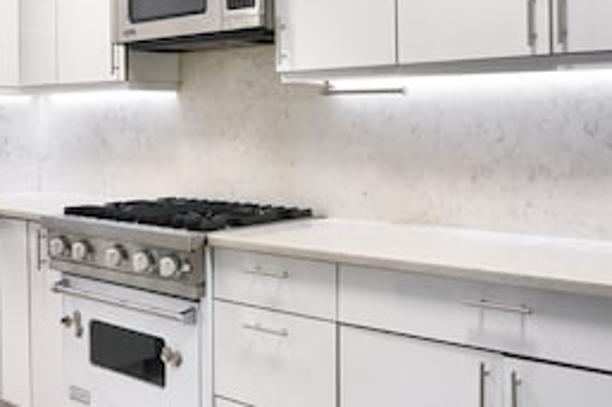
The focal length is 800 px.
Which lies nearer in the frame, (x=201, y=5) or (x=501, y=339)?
(x=501, y=339)

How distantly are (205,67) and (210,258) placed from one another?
1079 mm

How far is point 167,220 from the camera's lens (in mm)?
2673

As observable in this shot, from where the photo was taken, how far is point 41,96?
159 inches

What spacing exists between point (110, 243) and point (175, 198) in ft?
2.22

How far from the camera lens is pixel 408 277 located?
6.95 feet

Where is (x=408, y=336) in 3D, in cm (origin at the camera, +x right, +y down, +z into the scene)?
(25, 33, 213)

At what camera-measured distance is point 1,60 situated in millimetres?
3600

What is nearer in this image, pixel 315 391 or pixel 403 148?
pixel 315 391

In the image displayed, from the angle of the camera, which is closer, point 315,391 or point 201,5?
point 315,391

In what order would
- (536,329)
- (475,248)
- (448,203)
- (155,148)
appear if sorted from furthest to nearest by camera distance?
(155,148), (448,203), (475,248), (536,329)

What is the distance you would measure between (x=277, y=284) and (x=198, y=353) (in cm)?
40

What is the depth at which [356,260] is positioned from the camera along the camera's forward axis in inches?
85.4

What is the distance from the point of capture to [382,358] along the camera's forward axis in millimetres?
2183

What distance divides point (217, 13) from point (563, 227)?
1.31 m

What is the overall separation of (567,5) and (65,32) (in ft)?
7.17

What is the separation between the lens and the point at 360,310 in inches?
87.1

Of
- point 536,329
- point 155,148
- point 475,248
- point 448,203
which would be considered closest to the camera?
point 536,329

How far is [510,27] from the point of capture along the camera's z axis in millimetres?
2202

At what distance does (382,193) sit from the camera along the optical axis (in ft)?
9.36

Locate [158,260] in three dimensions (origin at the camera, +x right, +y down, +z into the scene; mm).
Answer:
(-485, 184, 2604)

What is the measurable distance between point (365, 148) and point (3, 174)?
209 cm

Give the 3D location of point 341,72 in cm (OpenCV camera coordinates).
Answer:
(11, -42, 257)
